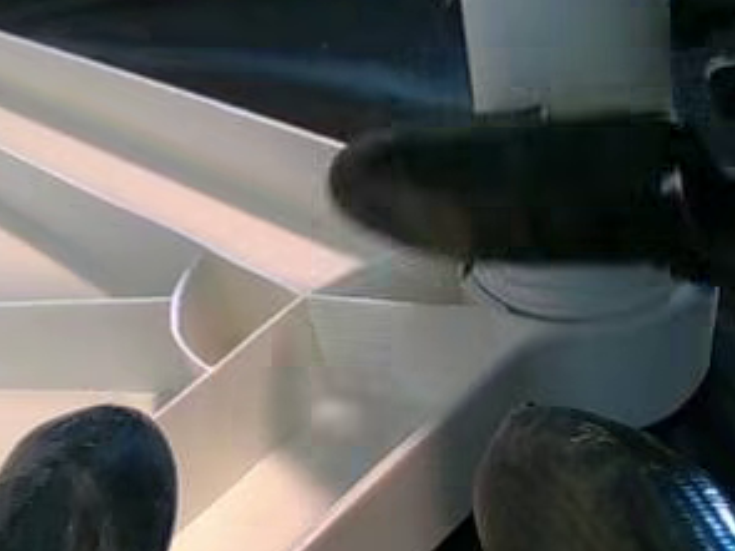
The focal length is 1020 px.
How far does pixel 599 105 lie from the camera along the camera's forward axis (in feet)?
0.586

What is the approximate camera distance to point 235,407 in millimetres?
208

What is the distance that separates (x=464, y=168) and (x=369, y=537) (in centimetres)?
6.6

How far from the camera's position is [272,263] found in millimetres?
264

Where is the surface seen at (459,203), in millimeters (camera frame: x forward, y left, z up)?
(185, -16, 13)

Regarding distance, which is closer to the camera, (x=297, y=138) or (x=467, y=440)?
(x=467, y=440)

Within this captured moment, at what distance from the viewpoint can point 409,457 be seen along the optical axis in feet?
0.562

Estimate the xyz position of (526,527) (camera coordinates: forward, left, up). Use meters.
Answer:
(0.090, -0.014, -0.022)

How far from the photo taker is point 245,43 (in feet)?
1.321

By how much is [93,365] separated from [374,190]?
0.089 metres

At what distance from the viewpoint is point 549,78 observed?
0.583ft

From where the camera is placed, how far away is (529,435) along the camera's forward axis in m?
0.094

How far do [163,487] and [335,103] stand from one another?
0.260 metres

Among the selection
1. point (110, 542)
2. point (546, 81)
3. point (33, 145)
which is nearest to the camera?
point (110, 542)

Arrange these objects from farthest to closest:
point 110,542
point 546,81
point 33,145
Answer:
1. point 33,145
2. point 546,81
3. point 110,542

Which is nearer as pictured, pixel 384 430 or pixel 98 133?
pixel 384 430

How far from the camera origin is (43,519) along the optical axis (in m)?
0.073

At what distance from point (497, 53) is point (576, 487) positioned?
11.2 cm

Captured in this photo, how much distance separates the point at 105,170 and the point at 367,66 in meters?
0.096

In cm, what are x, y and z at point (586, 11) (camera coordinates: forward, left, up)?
(17.1, -3.4, 4.2)

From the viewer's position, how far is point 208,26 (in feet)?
1.398

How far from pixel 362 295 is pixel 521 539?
0.134 metres
